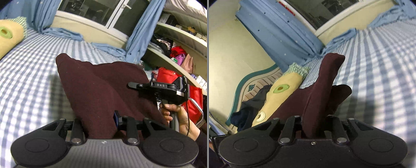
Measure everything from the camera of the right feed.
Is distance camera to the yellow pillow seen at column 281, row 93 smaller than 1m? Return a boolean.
True
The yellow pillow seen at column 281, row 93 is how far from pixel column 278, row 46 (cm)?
Roughly 103.4cm.
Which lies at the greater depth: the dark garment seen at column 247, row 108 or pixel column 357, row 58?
The dark garment seen at column 247, row 108.
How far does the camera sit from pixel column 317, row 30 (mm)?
Roughly 1150mm.
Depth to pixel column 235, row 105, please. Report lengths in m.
Roughly 1.034m.
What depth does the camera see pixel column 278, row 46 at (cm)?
Roughly 142.8cm.
